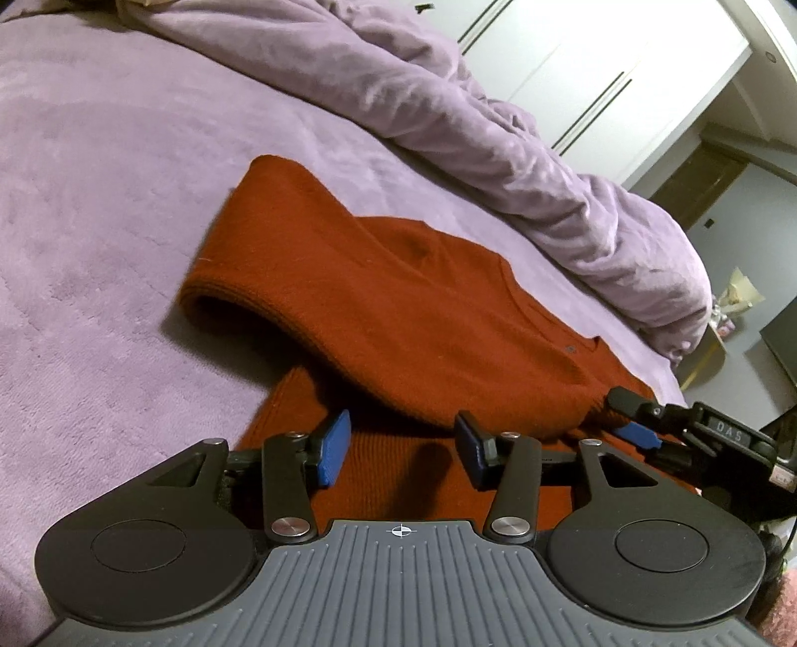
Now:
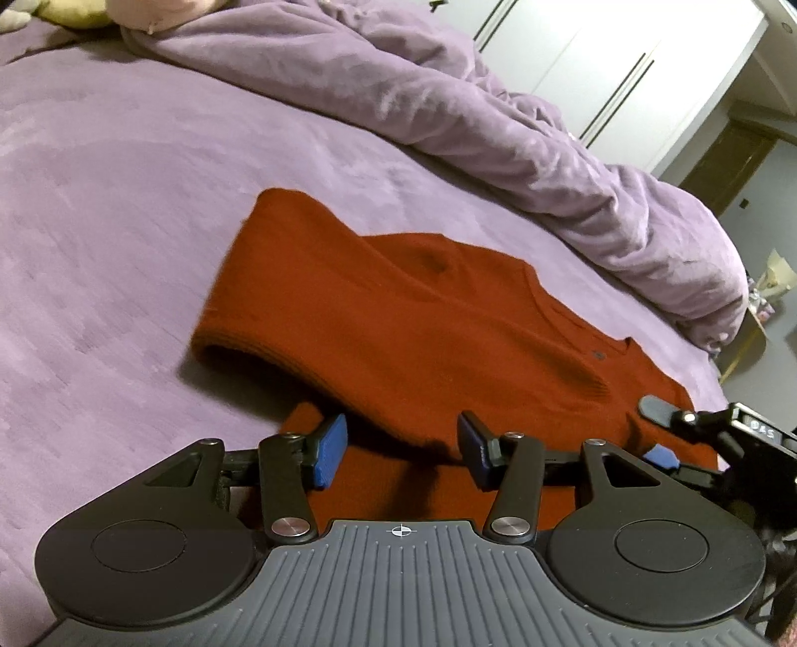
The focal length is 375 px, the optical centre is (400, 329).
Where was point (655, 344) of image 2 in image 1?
[620, 346]
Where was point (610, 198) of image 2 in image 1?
[583, 204]
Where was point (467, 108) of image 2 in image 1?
[451, 107]
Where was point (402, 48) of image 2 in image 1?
[390, 44]
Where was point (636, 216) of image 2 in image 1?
[606, 224]
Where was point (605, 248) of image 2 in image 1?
[575, 252]
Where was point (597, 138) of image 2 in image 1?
[569, 148]
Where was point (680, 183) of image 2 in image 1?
[649, 197]
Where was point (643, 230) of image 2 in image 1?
[612, 238]
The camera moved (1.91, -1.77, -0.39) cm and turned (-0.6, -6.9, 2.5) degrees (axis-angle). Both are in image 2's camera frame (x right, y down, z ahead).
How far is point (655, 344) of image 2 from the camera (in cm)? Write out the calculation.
In image 1: (620, 346)
Lens distortion: too large to triangulate
Estimated depth ≈ 49.7 cm
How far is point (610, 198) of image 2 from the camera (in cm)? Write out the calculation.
In image 1: (583, 204)
Lens distortion: too large to triangulate
Estimated depth ≈ 51.8 cm
